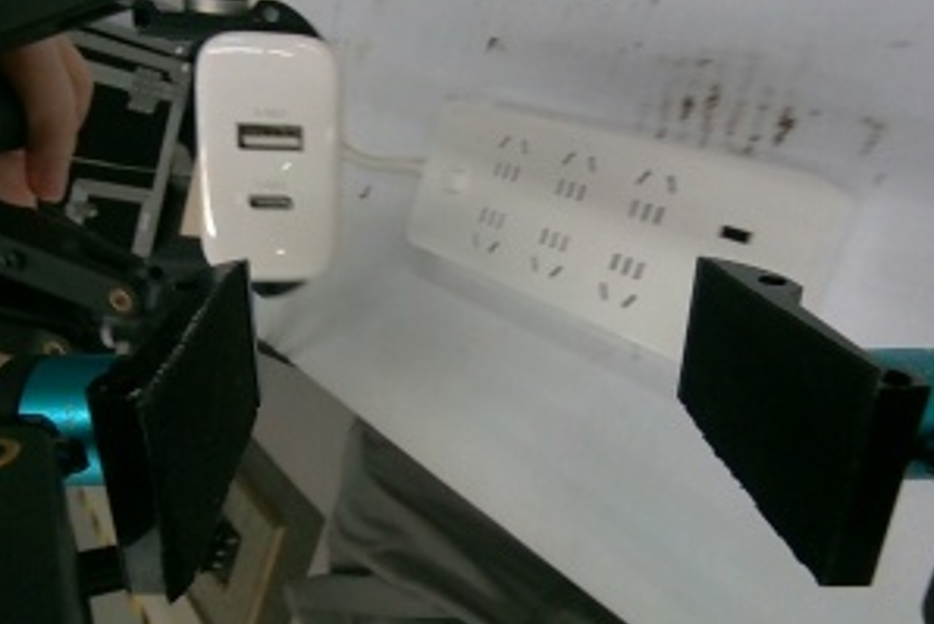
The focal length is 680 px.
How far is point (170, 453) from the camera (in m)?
0.074
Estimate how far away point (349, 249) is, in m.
0.494
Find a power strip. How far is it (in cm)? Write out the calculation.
Pixel: (615, 227)
Edge pixels: (605, 328), (646, 141)
Size in pixels = √((646 - 605)² + (328 - 141)²) = 191 px
True size ≈ 8.6 cm
Distance from the camera = focal length × true size / size in pixels = 680 × 8.6 / 191 = 30.6 cm
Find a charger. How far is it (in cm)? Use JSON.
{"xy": [267, 152], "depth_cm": 15.8}
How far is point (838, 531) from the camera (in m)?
0.076
